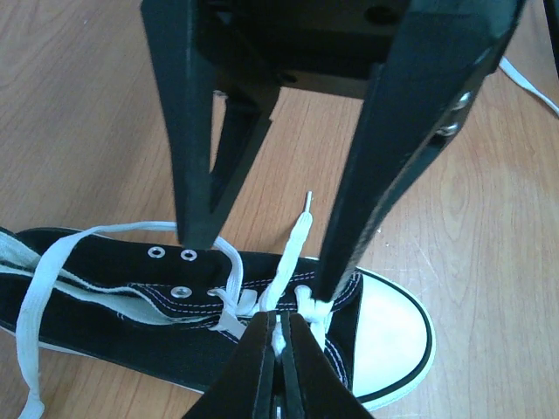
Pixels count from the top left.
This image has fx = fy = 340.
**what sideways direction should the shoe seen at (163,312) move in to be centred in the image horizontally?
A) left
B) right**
B)

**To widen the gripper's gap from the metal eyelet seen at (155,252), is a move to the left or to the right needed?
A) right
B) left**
A)

